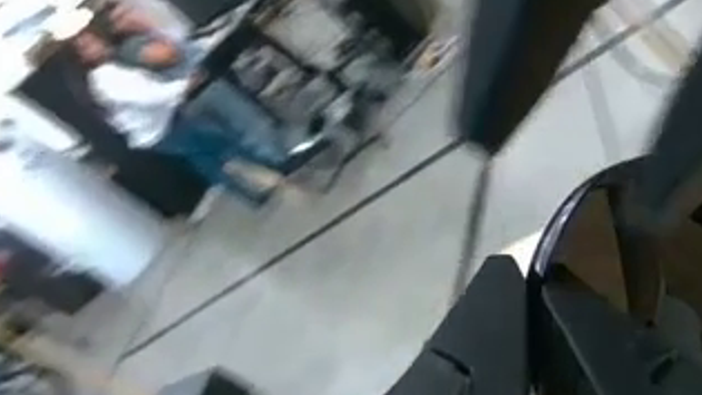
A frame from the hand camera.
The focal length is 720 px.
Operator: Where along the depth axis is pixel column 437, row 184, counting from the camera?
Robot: 315 centimeters
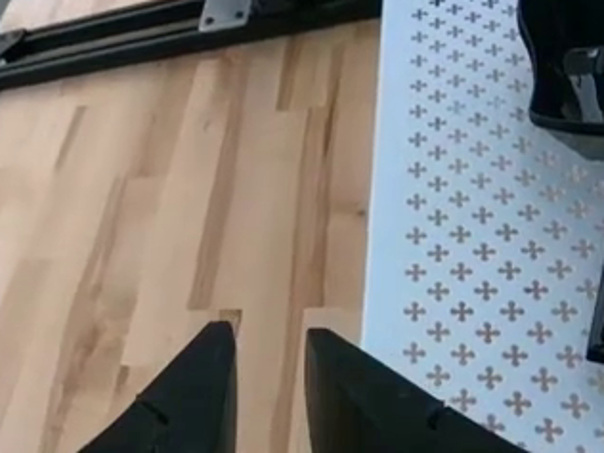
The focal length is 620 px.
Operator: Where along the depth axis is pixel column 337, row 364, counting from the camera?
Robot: 9 centimeters
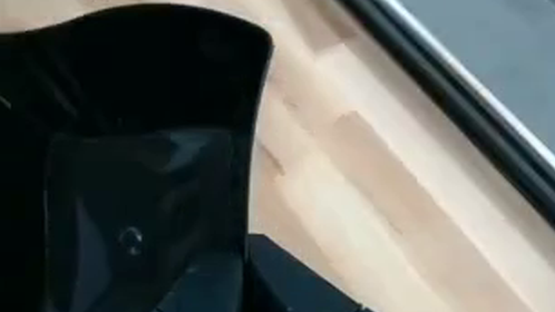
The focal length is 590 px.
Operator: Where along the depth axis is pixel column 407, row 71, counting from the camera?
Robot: 47 centimeters
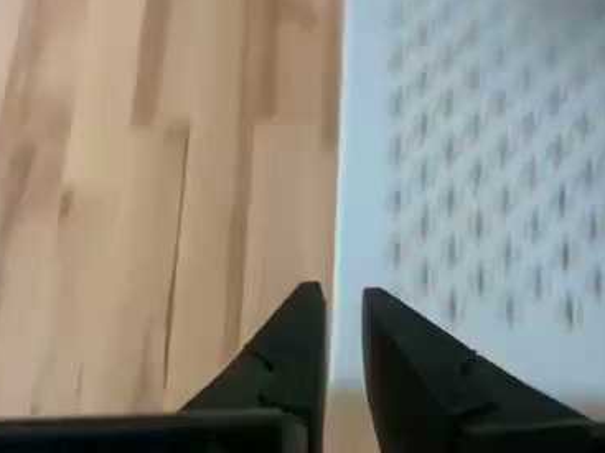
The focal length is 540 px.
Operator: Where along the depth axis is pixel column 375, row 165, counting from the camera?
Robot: 17 centimeters
